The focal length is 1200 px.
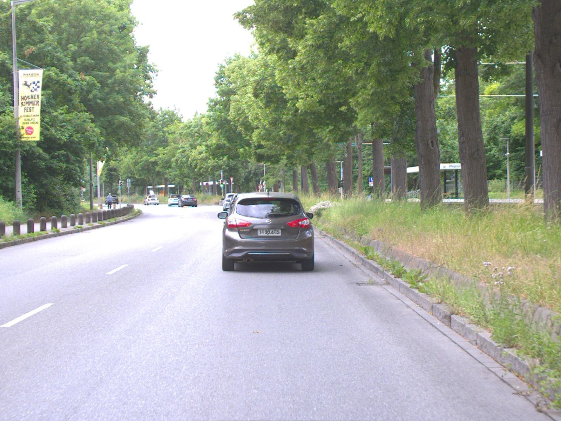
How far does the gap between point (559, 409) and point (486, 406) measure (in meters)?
0.55

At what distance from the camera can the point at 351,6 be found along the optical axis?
21.7 m

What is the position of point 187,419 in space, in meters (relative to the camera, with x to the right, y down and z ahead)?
(-0.63, 1.41, 8.14)

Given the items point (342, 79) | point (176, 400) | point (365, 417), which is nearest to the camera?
point (365, 417)

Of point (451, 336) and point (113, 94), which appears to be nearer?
point (451, 336)

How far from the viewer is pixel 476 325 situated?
12.5 meters

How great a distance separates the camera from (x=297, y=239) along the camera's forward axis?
21923mm

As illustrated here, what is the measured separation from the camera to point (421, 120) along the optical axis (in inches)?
1449

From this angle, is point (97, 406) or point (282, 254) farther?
point (282, 254)

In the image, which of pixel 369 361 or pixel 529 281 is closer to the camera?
pixel 369 361

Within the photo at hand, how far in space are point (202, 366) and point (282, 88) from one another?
124 ft

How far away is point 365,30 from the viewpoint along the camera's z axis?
2644 cm

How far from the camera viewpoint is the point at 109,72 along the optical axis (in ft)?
258

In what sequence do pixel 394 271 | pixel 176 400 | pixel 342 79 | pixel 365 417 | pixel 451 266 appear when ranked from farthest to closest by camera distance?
1. pixel 342 79
2. pixel 394 271
3. pixel 451 266
4. pixel 176 400
5. pixel 365 417

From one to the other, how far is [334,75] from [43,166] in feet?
117

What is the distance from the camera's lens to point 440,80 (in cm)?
3475

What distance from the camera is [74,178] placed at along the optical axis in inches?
2590

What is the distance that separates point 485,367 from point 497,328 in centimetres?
109

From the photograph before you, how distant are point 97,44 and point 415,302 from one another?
212 feet

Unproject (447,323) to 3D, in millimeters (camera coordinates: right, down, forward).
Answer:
(1942, 1307, 13973)

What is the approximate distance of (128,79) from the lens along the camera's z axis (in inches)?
3102

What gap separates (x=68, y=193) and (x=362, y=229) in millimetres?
39819

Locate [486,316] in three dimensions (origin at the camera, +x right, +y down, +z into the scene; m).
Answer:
(2.12, 1.08, 12.36)
